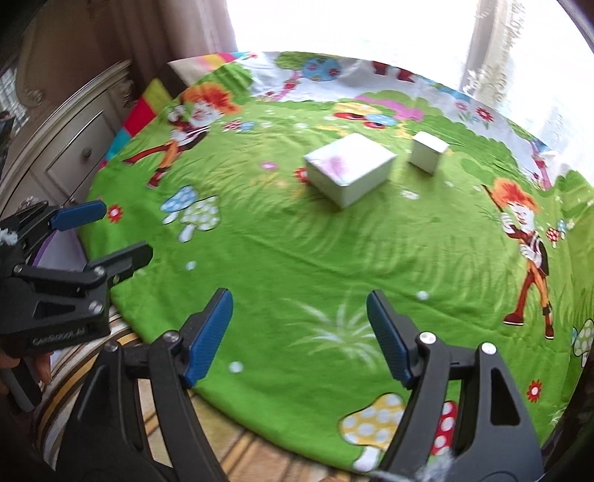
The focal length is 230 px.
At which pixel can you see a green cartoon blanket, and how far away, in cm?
[297, 252], 21.9 cm

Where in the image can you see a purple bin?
[59, 252]

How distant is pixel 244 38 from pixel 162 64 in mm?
241

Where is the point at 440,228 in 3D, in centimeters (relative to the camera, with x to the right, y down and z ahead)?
(15.7, -0.3, 22.2)

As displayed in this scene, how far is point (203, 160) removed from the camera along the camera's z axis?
315 millimetres

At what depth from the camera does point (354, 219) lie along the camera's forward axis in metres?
0.24

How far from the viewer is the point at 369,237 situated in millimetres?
223

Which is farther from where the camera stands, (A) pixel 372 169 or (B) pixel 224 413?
(A) pixel 372 169

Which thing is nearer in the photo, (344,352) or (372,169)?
(344,352)

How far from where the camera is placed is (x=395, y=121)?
35.3 centimetres

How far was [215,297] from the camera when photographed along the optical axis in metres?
0.10

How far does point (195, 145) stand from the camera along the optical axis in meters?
0.34

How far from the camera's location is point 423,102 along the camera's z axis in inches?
14.43

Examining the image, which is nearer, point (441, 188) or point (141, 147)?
point (441, 188)

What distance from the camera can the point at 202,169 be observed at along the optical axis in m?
0.30

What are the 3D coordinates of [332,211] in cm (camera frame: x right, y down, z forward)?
(3.5, -2.1, 24.4)

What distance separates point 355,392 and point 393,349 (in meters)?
0.11

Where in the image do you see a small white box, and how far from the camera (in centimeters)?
(429,152), 24.8 centimeters

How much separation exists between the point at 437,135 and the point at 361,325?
346 millimetres

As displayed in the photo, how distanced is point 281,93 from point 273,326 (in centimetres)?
45.7

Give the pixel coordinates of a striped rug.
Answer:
(79, 366)
